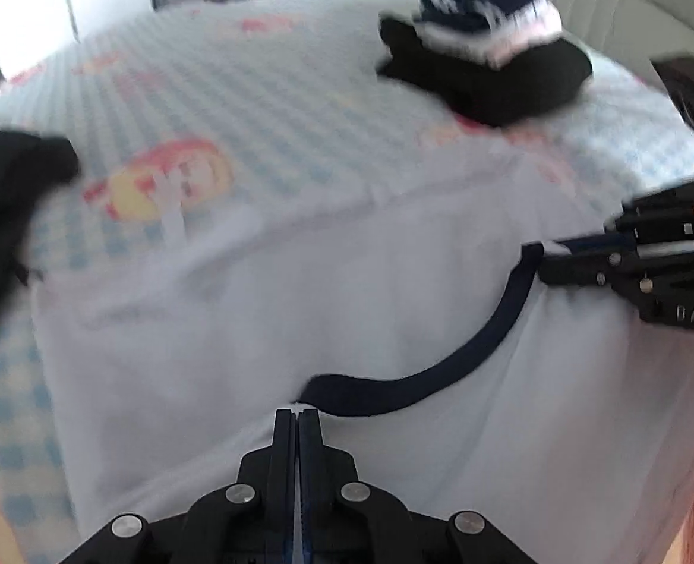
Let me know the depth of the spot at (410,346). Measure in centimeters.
It's about 16.2 centimeters away.
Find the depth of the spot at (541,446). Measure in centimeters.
Close to 13.0 centimeters.
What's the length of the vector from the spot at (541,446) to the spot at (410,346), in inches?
Looks like 3.0 inches.
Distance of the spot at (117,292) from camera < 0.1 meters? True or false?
false
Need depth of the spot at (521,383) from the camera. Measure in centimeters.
It's roughly 15.1 centimeters from the lens.
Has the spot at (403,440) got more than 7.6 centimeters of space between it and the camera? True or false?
true
